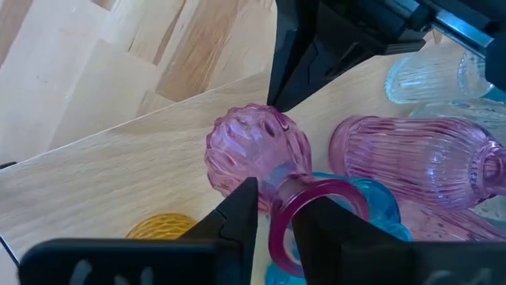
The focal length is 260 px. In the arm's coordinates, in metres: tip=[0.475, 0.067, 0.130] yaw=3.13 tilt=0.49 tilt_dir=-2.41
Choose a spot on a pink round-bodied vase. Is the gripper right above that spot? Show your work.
Pink round-bodied vase: at (258, 149)
Where the gripper would land: (278, 189)
Offset right in the image ~ -0.002 m
Offset up in the image ~ 0.017 m
Image right, in the arm's axes = (cos(yaw), sin(yaw)) = (cos(3.13), sin(3.13)) = (-1.000, 0.012)
Image up, in the arm's axes = (-sin(yaw), cos(yaw)) = (-0.012, -1.000)
Move = offset right * image right + offset up * image up = -0.002 * (-1.000, 0.012) + 0.017 * (-0.012, -1.000) = (0.002, -0.017) m
Goal = tip + move = (0.475, 0.067) + (0.002, -0.017) = (0.477, 0.050) m
Distance to move = sqrt(0.002**2 + (-0.017)**2) = 0.017 m
Lined up (within 0.02 m)? 0.017 < 0.02, so yes
